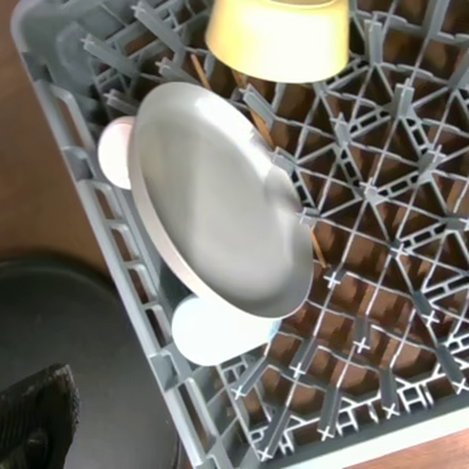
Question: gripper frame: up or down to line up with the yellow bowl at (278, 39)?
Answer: up

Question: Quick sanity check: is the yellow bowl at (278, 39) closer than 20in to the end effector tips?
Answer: yep

